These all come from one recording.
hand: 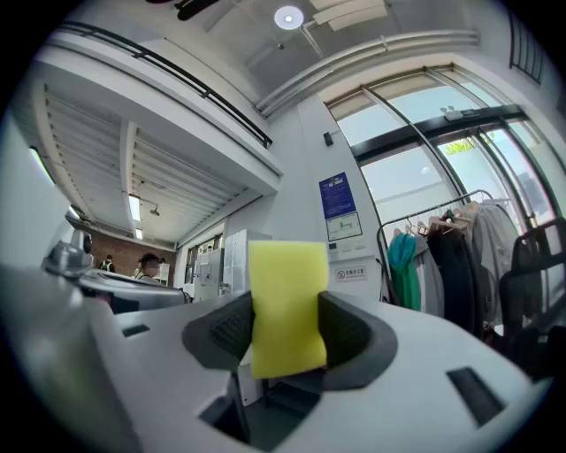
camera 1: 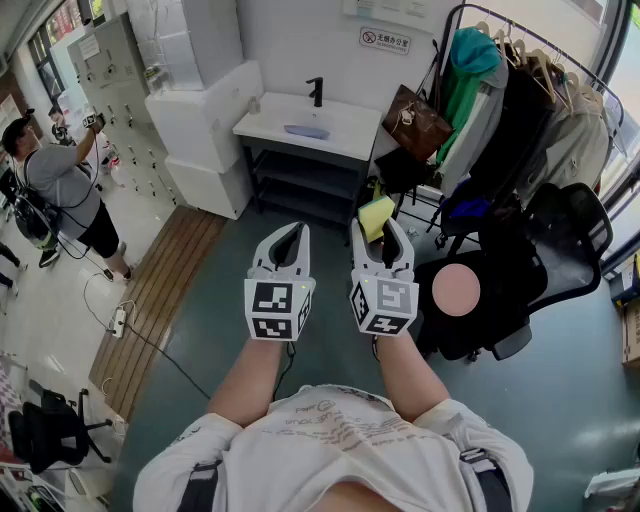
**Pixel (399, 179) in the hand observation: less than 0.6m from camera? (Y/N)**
N

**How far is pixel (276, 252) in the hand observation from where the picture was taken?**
Its depth is about 0.10m.

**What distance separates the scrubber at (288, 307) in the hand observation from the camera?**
About 0.10m.

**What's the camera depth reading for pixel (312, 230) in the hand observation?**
Its depth is about 1.34m.

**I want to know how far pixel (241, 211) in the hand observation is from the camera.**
Somewhere near 2.30m.

